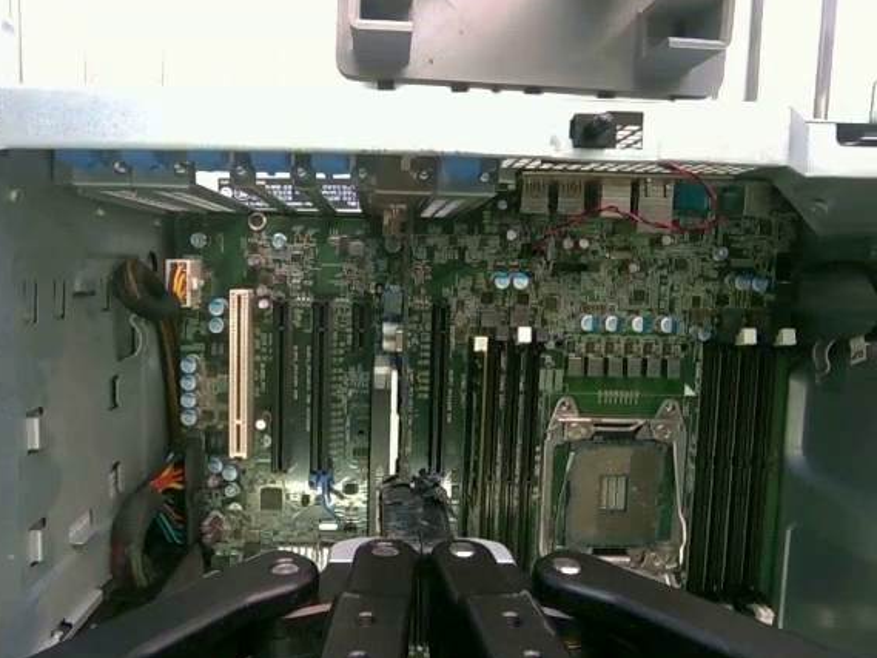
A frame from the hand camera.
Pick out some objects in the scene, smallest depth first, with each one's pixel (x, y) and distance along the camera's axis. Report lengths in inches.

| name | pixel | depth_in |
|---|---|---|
| blue plastic object | [262, 162] | 7.5 |
| blue plastic object | [139, 161] | 7.6 |
| blue plastic object | [325, 164] | 7.6 |
| blue plastic object | [456, 168] | 7.6 |
| blue plastic object | [76, 159] | 7.7 |
| black cable bundle | [133, 282] | 9.9 |
| black memory slot | [321, 310] | 12.3 |
| black memory slot | [440, 339] | 12.3 |
| black memory slot | [281, 369] | 12.4 |
| black memory slot | [475, 376] | 12.4 |
| black memory slot | [492, 381] | 12.4 |
| black memory slot | [510, 396] | 12.5 |
| green computer motherboard | [566, 379] | 12.5 |
| black memory slot | [529, 430] | 12.5 |

